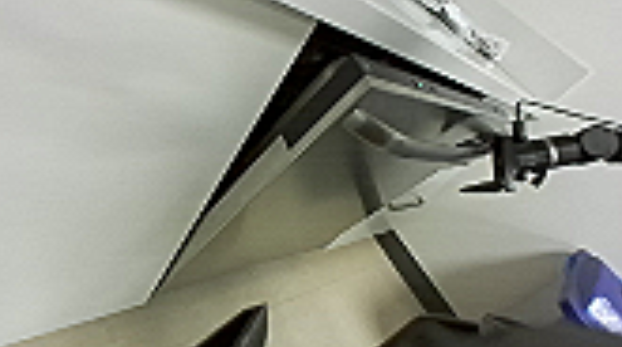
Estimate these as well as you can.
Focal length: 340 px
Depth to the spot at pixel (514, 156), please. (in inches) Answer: approx. 26.3 in
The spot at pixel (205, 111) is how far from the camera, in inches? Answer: approx. 15.5 in
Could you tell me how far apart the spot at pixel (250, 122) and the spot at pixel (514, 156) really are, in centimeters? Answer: approx. 53.0 cm
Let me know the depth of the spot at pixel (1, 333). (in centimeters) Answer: approx. 61.7 cm
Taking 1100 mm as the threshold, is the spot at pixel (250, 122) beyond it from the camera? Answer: no
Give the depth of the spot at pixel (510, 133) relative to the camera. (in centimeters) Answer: approx. 74.7 cm
